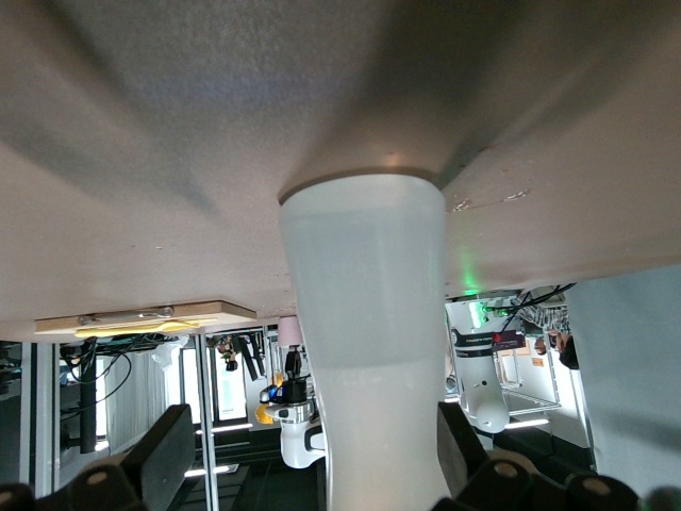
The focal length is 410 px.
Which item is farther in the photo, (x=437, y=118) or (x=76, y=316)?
(x=76, y=316)

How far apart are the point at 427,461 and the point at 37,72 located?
0.162 metres

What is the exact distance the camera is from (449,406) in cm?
14.0

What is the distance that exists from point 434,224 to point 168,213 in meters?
0.110

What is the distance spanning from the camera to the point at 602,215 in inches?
11.14

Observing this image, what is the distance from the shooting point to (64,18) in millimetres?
69

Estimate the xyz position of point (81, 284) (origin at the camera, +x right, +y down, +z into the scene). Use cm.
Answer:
(-20.2, 2.1, 31.6)

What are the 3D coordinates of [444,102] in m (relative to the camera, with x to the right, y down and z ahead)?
(0.027, -0.041, 0.110)

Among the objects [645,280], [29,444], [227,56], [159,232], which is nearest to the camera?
[227,56]

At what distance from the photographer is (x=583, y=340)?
200.0cm

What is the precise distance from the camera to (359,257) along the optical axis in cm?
14.9

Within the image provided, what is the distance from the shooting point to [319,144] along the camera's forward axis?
12.5 cm

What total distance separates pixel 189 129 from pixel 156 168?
2.9cm

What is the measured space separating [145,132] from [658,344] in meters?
1.954

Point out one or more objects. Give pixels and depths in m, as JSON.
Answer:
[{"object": "bottle", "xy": [367, 320], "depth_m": 0.150}]

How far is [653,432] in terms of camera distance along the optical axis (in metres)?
1.623

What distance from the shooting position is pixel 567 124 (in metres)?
0.131

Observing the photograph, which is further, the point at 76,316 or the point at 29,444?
the point at 29,444
